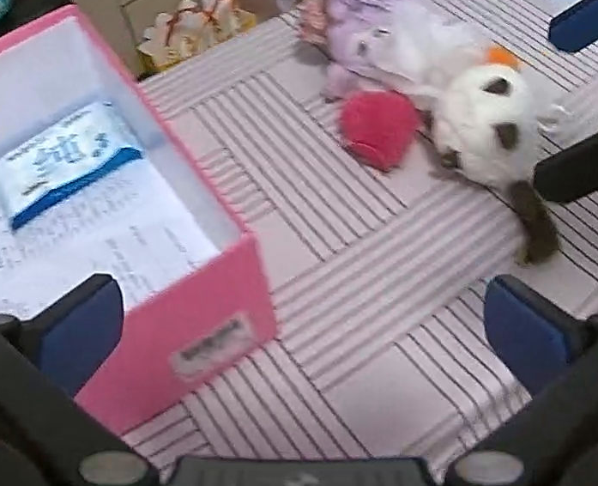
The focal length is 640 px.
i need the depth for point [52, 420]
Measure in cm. 7
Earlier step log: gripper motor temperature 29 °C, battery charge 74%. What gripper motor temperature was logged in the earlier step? The gripper motor temperature was logged as 29 °C.
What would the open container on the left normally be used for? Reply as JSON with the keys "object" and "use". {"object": "box", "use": "storing and holding items"}
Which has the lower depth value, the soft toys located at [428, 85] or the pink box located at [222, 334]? pink box
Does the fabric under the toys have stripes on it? Yes, it has dark stripes.
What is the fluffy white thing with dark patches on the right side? It is a soft plush toy that looks like a panda.
